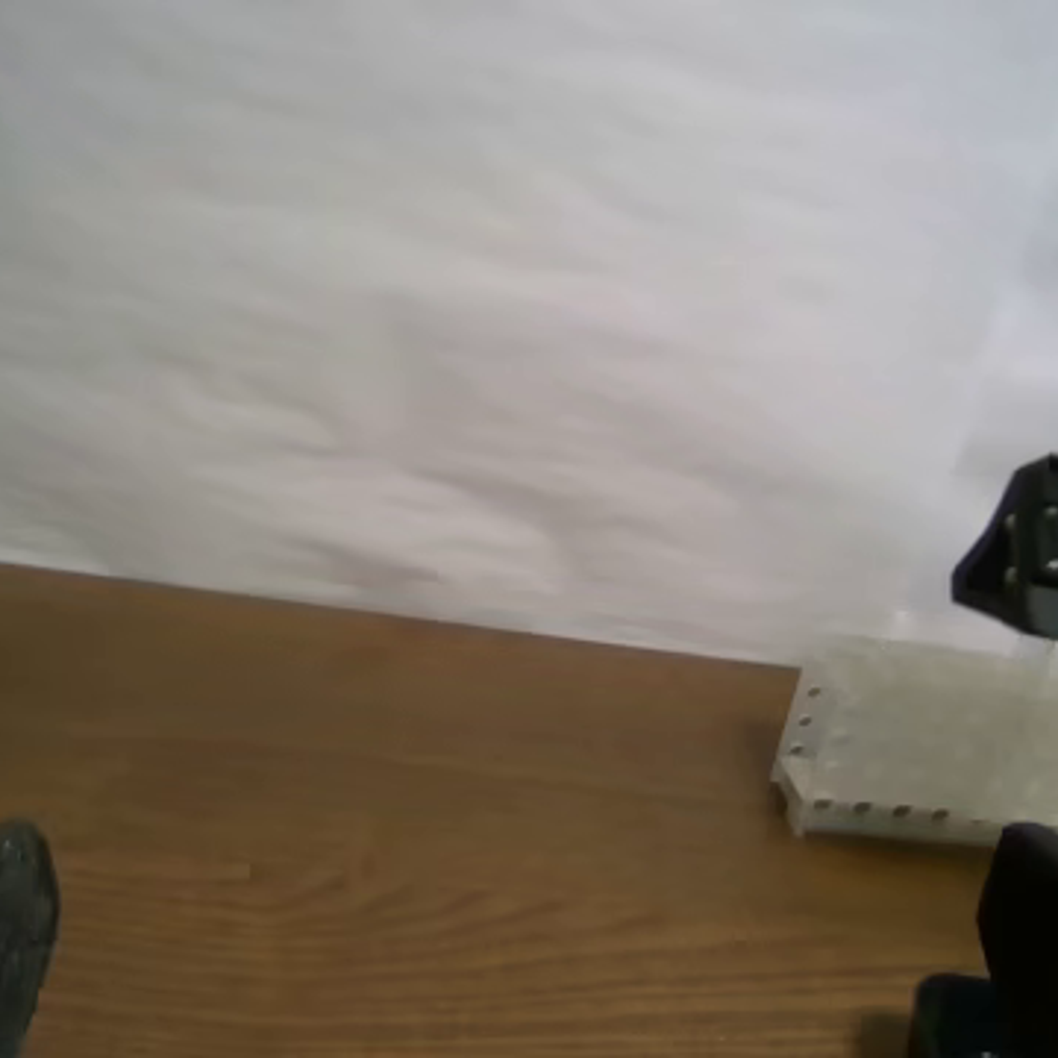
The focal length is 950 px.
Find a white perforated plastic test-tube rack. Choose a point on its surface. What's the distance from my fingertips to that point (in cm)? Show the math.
Where the fingertips would meet: at (516, 882), depth ≈ 9.7 cm
White perforated plastic test-tube rack: at (947, 745), depth ≈ 49.5 cm
Forward = object depth − fingertip depth = 49.5 − 9.7 = 39.8 cm
Right of the fingertips ≈ 22.6 cm
Down from the fingertips ≈ 7.6 cm
Distance = √(forward² + right² + down²) = √(39.8² + 22.6² + 7.6²) = 46.4 cm
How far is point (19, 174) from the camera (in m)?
0.560
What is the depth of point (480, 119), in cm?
54.3
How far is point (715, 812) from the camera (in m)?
0.514
